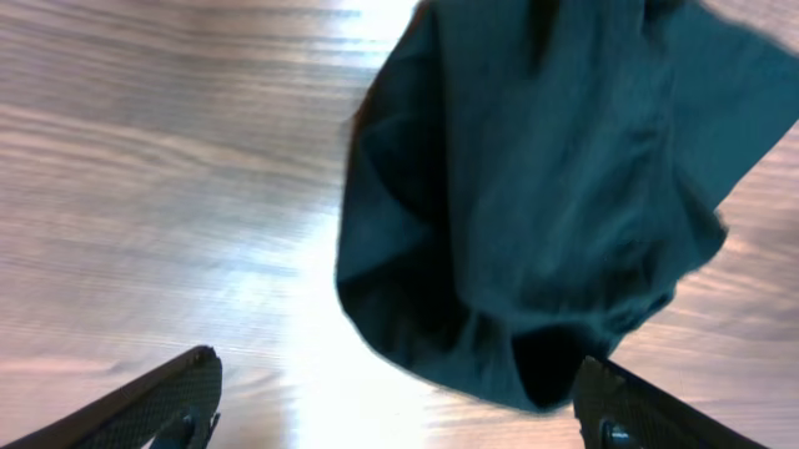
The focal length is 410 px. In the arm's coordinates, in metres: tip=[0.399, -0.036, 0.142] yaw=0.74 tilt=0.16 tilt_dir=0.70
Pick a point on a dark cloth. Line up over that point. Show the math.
Dark cloth: pixel (524, 198)
Where the gripper would land: (358, 170)
Offset right in the image ≈ 0.063 m
Offset up in the image ≈ 0.009 m (as if seen from straight overhead; perspective puts the point's pixel below the landing spot)
Image right, in the arm's axes = (cos(yaw), sin(yaw)) = (cos(0.74), sin(0.74)) = (0.738, 0.674)
Image up, in the arm's axes = (-sin(yaw), cos(yaw)) = (-0.674, 0.738)
Move = offset right × image right + offset up × image up = 0.063 × (0.738, 0.674) + 0.009 × (-0.674, 0.738) = (0.040, 0.049) m
Goal = tip + move = (0.399, -0.036) + (0.040, 0.049) = (0.439, 0.013) m
Length of the move = √(0.040² + 0.049²) = 0.063 m
Already lined up (within 0.02 m)? 0.063 ≥ 0.02, so no
